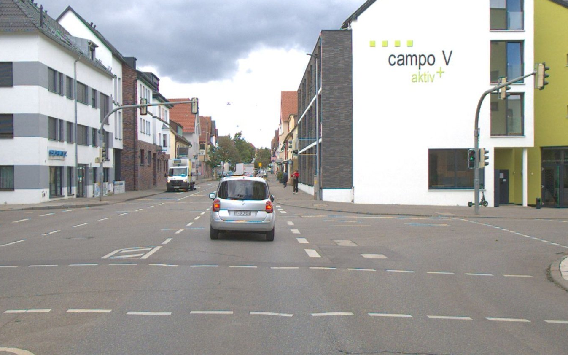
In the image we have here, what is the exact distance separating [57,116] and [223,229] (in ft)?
90.3

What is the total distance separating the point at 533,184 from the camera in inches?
1661

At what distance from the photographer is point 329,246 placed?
16335mm

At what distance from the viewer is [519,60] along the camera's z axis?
133ft

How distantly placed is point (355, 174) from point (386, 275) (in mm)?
28068

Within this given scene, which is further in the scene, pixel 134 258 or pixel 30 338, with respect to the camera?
pixel 134 258

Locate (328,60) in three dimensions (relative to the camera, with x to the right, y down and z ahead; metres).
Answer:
(2.59, -6.43, 39.50)

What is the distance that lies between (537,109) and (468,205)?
27.9ft

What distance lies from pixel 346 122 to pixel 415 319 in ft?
105

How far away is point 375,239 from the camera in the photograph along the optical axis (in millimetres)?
18452

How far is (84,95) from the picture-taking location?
47.6 metres

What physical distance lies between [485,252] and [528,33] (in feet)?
87.7

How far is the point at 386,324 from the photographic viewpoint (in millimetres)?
7431

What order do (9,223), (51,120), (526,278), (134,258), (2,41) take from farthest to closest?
(51,120)
(2,41)
(9,223)
(134,258)
(526,278)

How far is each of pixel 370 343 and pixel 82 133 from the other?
43.5 meters

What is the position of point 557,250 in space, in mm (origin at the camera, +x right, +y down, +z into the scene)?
(6707, 1707, 16886)

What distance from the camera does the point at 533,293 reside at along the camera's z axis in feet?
33.2

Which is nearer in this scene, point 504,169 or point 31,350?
point 31,350

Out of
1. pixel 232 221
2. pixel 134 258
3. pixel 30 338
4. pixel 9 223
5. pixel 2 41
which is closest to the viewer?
pixel 30 338

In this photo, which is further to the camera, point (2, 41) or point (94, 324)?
point (2, 41)

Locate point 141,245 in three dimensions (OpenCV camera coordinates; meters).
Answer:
(-3.31, 1.50, 15.70)

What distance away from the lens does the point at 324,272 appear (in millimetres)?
11462

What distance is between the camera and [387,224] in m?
24.0
